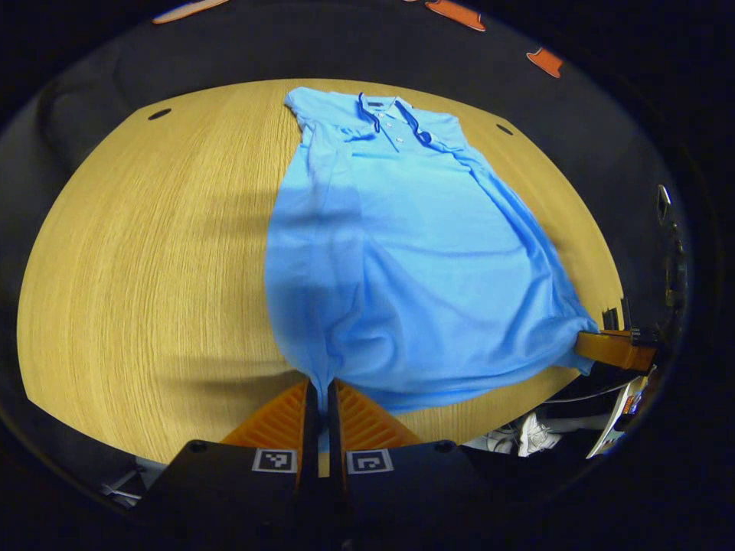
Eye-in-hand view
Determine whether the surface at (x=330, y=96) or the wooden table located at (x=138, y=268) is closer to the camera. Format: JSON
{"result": "wooden table located at (x=138, y=268)"}
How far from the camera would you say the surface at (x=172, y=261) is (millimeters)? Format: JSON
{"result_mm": 167}
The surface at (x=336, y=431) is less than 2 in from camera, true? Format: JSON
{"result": false}
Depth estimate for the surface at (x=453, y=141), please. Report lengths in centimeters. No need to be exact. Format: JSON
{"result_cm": 33}
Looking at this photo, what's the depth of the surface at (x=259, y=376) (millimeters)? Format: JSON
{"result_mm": 150}
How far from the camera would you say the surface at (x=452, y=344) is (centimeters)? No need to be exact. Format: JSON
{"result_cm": 18}
